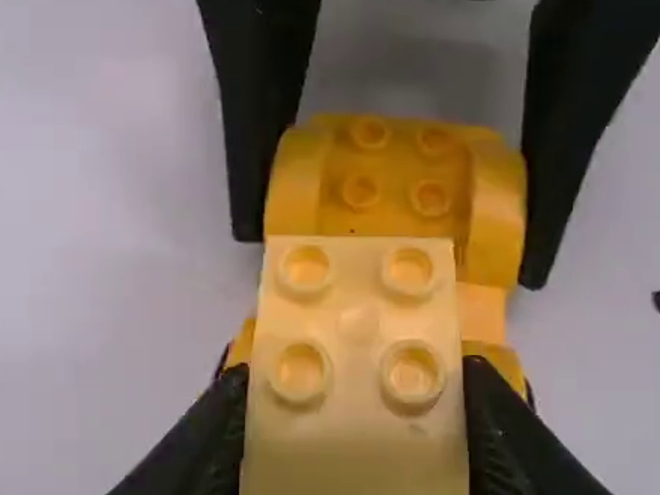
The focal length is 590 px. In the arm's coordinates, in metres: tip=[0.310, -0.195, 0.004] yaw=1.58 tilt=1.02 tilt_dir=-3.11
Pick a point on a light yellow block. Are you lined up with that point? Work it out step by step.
Light yellow block: pixel (360, 319)
Going straight down, the gripper lands at: (357, 393)
Offset right in the picture ≈ 0.001 m
Offset up in the picture ≈ 0.010 m
Picture right, in the arm's axes = (cos(yaw), sin(yaw)) = (cos(1.58), sin(1.58)) = (-0.009, 1.000)
Picture up, in the arm's axes = (-sin(yaw), cos(yaw)) = (-1.000, -0.009)
Move = offset right × picture right + offset up × picture up = 0.001 × (-0.009, 1.000) + 0.010 × (-1.000, -0.009) = (-0.010, 0.001) m
New position = tip + move = (0.310, -0.195) + (-0.010, 0.001) = (0.300, -0.194) m
Distance to move = √((-0.010)² + 0.001²) = 0.010 m
Lined up (within 0.02 m)? 0.010 < 0.02, so yes
